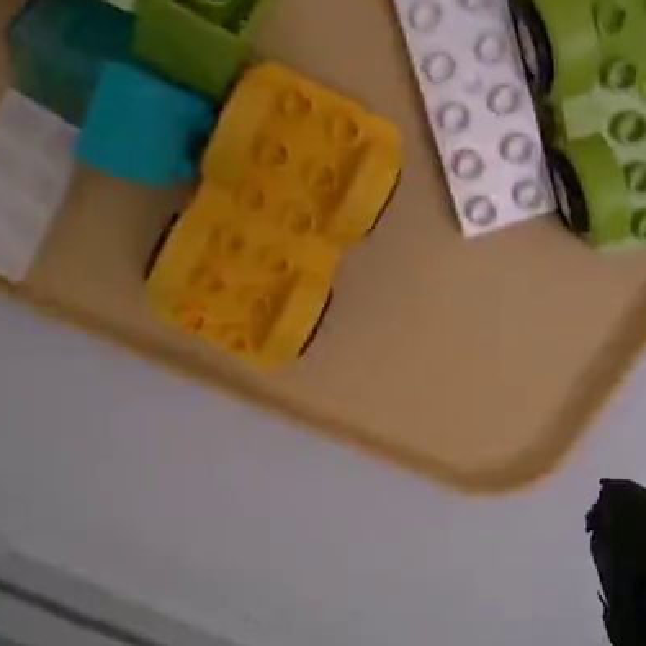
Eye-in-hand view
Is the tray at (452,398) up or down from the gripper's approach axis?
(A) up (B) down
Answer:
B
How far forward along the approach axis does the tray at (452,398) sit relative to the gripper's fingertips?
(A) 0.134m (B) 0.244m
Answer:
A
